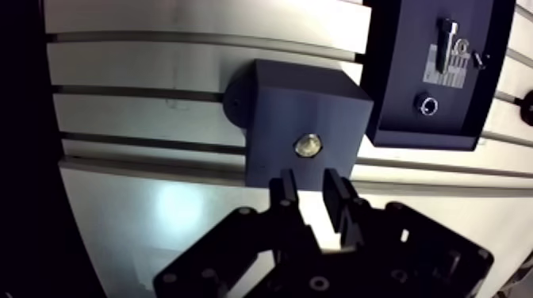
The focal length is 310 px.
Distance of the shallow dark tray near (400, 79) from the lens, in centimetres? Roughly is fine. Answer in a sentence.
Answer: The camera is separated from the shallow dark tray near (400, 79) by 24 centimetres.
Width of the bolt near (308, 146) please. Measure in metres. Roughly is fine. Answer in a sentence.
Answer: The width of the bolt near (308, 146) is 0.02 metres.
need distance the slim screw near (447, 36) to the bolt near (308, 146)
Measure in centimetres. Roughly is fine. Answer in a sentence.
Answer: The Euclidean distance from the slim screw near (447, 36) to the bolt near (308, 146) measures 16 centimetres.
